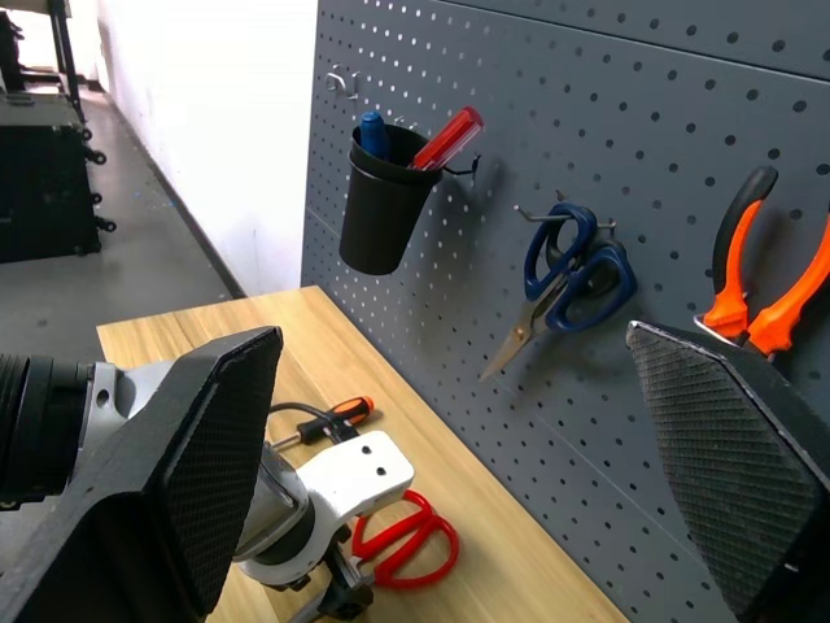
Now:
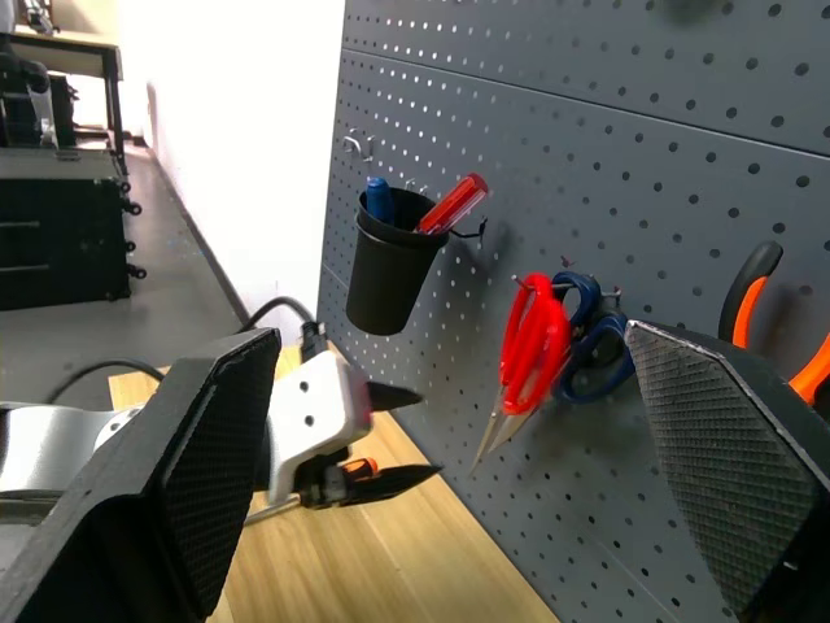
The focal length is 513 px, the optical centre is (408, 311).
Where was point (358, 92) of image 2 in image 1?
[340, 25]
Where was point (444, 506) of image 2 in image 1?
[439, 440]
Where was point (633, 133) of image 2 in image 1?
[631, 61]
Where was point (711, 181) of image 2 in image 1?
[709, 108]
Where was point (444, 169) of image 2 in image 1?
[434, 105]
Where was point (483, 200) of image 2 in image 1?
[477, 135]
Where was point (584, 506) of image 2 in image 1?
[575, 431]
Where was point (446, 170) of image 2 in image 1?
[437, 106]
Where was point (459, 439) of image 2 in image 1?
[452, 375]
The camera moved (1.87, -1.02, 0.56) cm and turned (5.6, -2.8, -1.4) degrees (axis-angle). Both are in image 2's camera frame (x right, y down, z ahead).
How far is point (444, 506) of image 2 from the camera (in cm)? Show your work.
In image 1: (439, 440)
Lens distortion: small
Without the rotation = (439, 440) rotated by (-5.6, 2.8, 1.4) degrees = (462, 497)
Shift in x = 462 − 444 = 18 px
Pixels from centre = 462 − 408 = 54 px
Depth = (focal length × move right − pixels from centre × move ahead) ÷ shift = (513 × 1.87 − 54 × 0.56) ÷ 18 = (959.31 − 30.24) ÷ 18 = 929.07 ÷ 18 = 51.6 cm
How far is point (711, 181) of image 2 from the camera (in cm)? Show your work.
In image 1: (709, 108)
Lens distortion: small
Without the rotation = (709, 108) rotated by (-5.6, 2.8, 1.4) degrees = (737, 166)
Shift in x = 737 − 711 = 26 px
Pixels from centre = 737 − 408 = 329 px
Depth = (focal length × move right − pixels from centre × move ahead) ÷ shift = (513 × 1.87 − 329 × 0.56) ÷ 26 = (959.31 − 184.24) ÷ 26 = 775.07 ÷ 26 = 29.8 cm
